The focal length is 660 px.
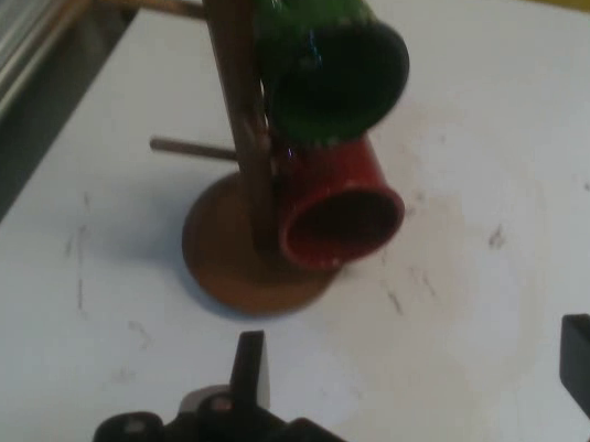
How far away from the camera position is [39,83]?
961mm

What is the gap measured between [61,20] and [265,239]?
49.3 cm

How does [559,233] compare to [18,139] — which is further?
[18,139]

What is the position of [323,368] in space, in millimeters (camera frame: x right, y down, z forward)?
(23, 120, 539)

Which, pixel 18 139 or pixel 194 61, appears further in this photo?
pixel 18 139

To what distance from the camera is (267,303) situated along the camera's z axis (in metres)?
0.55

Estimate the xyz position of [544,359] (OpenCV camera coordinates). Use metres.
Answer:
(0.200, 0.112, 0.540)

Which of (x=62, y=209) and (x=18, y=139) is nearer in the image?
(x=62, y=209)

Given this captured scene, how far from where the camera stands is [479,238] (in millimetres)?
600

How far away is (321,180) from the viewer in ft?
1.56

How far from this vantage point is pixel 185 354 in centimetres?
54.8

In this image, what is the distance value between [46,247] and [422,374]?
0.35 m

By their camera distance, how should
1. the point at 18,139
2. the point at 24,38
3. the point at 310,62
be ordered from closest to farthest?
the point at 310,62 → the point at 24,38 → the point at 18,139

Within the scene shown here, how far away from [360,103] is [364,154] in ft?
0.24

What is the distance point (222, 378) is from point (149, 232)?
15.7 cm

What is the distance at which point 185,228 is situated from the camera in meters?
0.59

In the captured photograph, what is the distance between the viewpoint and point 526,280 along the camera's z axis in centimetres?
57.7

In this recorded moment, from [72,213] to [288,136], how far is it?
292mm

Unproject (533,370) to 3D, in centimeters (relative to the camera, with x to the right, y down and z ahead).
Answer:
(19.0, 12.0, 53.5)

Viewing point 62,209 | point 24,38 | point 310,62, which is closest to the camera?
point 310,62

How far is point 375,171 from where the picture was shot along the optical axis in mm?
493

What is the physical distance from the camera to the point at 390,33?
37.7 centimetres

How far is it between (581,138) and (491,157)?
0.301 feet
